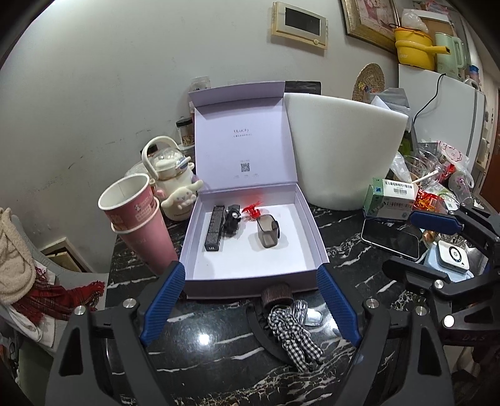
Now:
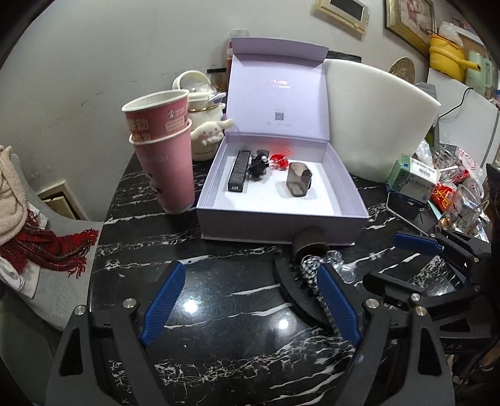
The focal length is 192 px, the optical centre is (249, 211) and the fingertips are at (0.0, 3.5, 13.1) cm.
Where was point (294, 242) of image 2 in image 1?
[262, 297]
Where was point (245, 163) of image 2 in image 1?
[219, 220]
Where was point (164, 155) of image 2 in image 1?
[142, 239]
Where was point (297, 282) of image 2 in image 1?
[266, 331]
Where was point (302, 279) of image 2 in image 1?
[269, 328]
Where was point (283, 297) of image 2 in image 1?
[256, 343]
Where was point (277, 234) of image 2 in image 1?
[249, 290]
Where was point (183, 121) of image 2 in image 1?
[150, 207]
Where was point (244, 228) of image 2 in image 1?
[218, 290]
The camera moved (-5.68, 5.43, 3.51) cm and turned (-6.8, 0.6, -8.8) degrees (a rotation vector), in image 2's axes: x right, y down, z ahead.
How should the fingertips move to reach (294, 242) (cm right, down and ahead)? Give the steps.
Same point in image 1: (262, 297)
Lens distortion: small
With the camera's turn undone = (262, 297) rotated by (6.8, -0.6, 8.8) degrees = (248, 272)
Parallax in x = 248 - 294 = -46 px
Pixels from centre = 248 - 249 = -1 px
Depth = (focal length · move right - pixels from centre · move ahead) / parallax = (192 · (-5.68) - (-1) · 3.51) / (-46) = (-1090.56 - (-3.51)) / (-46) = -1087.05 / (-46) = 23.6 cm
Right of the camera ≈ 5.8 cm
Down from the camera ≈ 3.9 cm
From the fingertips = (right, down, depth) - fingertips = (5.8, 3.9, 23.6) - (0.0, 3.5, 13.1) = (5.8, 0.4, 10.5) cm
Between the fingers? no
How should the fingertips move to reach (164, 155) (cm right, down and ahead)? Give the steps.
Same point in image 1: (142, 239)
Lens distortion: too large to triangulate
Depth ≈ 20.9 cm
Right of the camera ≈ -10.2 cm
Down from the camera ≈ -6.7 cm
From the fingertips = (right, down, depth) - fingertips = (-10.2, -6.7, 20.9) - (0.0, 3.5, 13.1) = (-10.2, -10.2, 7.8) cm
Between the fingers? no
